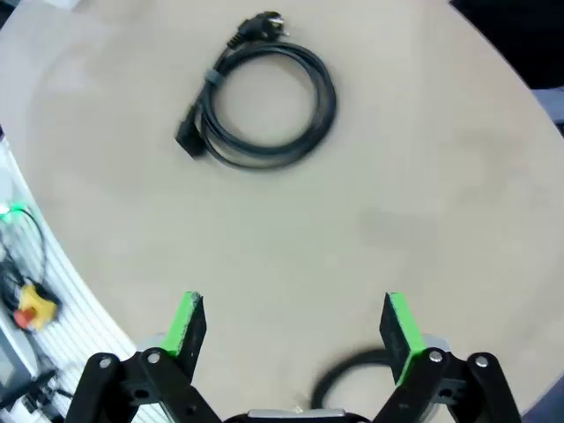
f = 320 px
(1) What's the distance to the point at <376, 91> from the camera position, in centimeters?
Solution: 31.6 centimeters
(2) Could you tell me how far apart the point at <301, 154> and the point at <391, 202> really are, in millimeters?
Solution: 106 millimeters
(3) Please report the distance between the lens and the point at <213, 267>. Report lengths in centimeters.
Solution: 35.3 centimeters
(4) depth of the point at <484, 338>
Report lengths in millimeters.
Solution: 315 millimeters
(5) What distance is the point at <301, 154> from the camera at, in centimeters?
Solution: 32.6 centimeters
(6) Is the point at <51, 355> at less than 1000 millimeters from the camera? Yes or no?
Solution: yes
